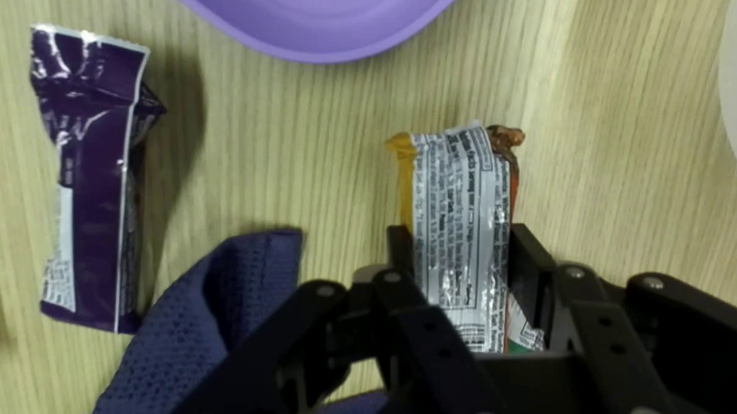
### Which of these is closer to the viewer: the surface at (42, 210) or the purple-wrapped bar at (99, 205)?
purple-wrapped bar at (99, 205)

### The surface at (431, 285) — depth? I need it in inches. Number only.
6.3

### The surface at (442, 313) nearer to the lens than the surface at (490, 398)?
no

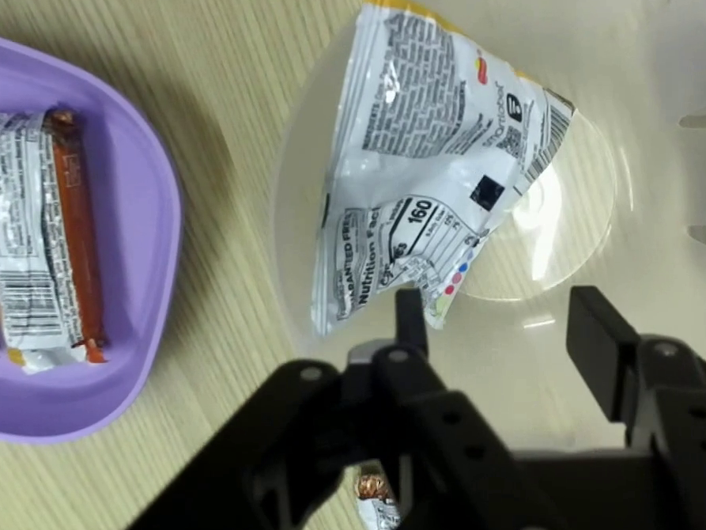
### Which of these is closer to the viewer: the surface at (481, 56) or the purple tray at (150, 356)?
surface at (481, 56)

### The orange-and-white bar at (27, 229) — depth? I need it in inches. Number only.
10.3

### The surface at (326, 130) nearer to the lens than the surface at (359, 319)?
yes

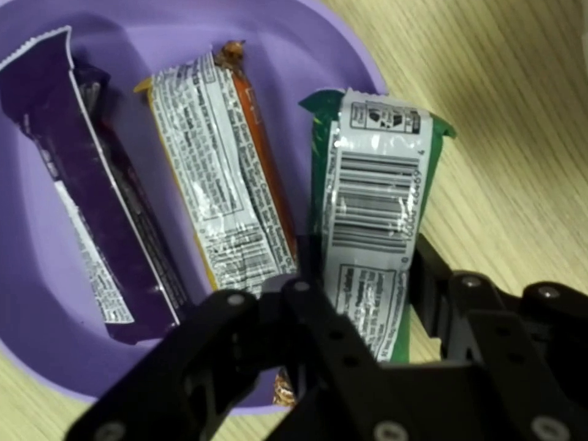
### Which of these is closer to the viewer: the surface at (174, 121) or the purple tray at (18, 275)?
surface at (174, 121)

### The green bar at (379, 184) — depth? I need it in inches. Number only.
5.7

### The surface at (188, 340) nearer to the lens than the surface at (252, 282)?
yes

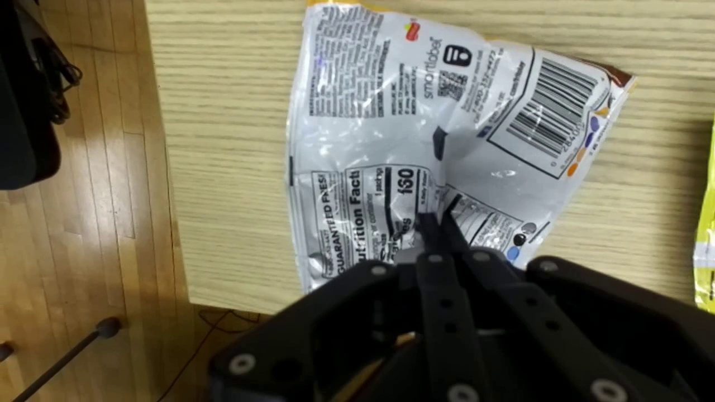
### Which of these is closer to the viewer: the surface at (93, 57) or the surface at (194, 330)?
surface at (93, 57)

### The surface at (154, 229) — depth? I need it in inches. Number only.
46.5

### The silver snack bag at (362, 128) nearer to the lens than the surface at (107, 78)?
yes

